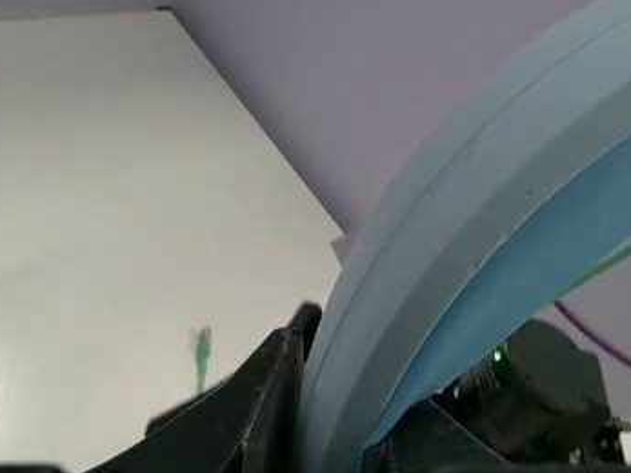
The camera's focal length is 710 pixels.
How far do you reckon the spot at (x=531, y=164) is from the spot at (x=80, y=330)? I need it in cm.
56.2
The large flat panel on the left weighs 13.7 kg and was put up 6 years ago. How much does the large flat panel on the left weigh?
The panel weighs 13.7 kg.
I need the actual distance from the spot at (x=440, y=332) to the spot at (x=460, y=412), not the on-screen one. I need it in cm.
30.5
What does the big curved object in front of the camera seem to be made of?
It seems to be made of smooth plastic.
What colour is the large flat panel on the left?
The large flat panel is white.
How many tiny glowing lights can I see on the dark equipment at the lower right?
There is one tiny glowing light.
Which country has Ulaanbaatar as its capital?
Ulaanbaatar is the capital of Mongolia.
